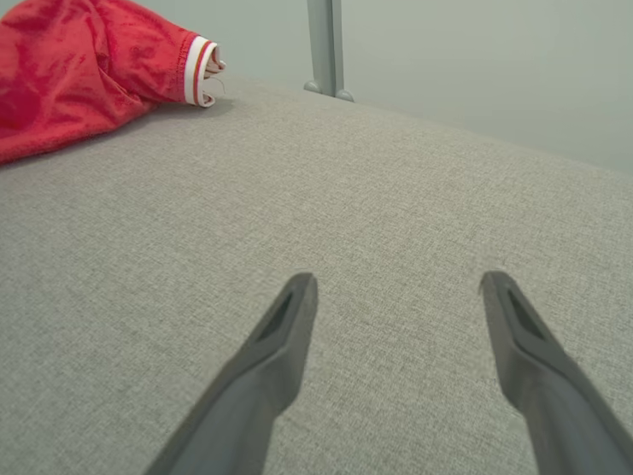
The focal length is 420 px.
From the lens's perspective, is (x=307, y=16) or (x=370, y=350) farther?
(x=307, y=16)

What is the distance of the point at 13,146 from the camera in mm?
341

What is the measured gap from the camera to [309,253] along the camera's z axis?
0.23m

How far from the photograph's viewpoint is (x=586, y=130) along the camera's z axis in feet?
1.71

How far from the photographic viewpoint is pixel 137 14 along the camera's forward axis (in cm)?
37.4

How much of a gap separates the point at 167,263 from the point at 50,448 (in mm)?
96

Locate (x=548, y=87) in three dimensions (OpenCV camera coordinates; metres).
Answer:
(0.313, -0.204, 0.530)

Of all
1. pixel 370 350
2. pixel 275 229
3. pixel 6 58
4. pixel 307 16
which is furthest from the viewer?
pixel 307 16

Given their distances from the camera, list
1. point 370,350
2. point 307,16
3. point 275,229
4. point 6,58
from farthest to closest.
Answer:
point 307,16
point 6,58
point 275,229
point 370,350

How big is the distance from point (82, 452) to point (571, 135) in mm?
616

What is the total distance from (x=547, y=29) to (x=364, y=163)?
38.4cm

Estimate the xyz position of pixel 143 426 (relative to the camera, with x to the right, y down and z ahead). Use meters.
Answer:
(-0.068, 0.075, 0.176)

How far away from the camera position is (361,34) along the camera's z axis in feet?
2.24

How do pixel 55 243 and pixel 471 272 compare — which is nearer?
pixel 471 272

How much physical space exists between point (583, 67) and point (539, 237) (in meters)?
0.40

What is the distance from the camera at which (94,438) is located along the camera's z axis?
0.580 ft

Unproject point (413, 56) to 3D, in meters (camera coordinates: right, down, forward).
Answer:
(0.149, -0.281, 0.642)

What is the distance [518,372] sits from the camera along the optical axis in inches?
2.98

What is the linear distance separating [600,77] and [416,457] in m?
0.54

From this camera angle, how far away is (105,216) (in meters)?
0.28

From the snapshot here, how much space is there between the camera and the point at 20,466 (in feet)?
0.58

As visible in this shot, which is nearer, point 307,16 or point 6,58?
point 6,58

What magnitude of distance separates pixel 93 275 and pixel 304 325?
0.616 feet
